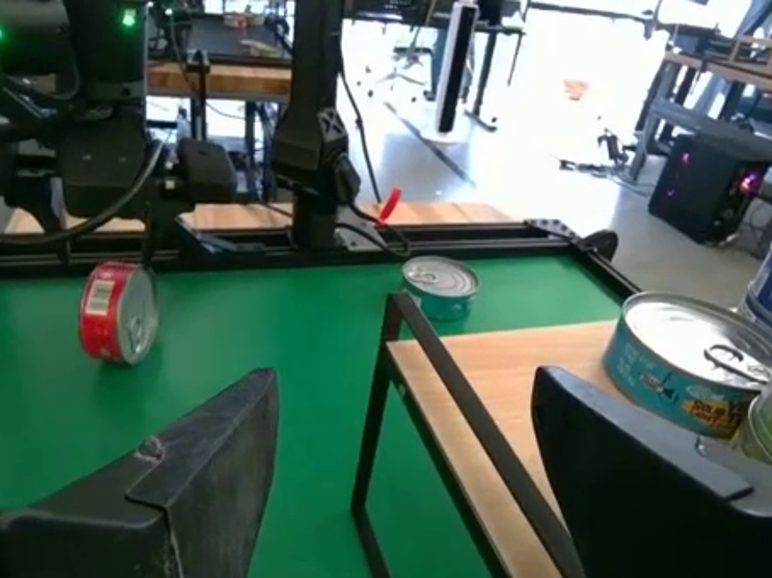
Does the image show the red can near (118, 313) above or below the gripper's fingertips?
Above.
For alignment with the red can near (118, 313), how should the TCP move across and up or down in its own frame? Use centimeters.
Left 20 centimeters / down 11 centimeters.
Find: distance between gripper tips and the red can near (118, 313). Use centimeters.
About 39 centimeters.
